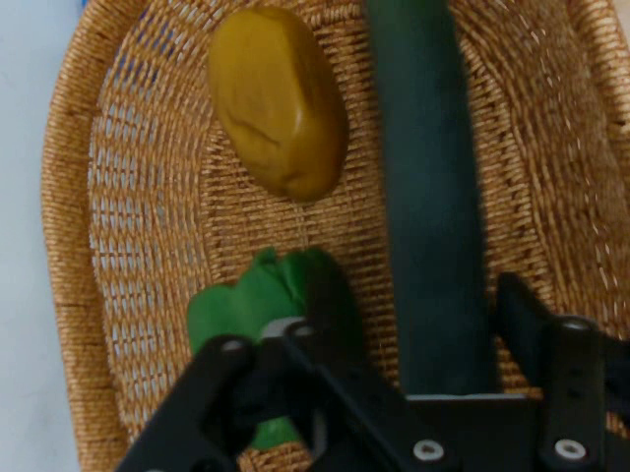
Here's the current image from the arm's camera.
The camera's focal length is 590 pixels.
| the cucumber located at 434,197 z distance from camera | 18 cm |
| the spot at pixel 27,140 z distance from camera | 42 cm |
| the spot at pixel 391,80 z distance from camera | 20 cm |
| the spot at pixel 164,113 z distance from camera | 33 cm |
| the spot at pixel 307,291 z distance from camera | 25 cm |
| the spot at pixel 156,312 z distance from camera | 33 cm |
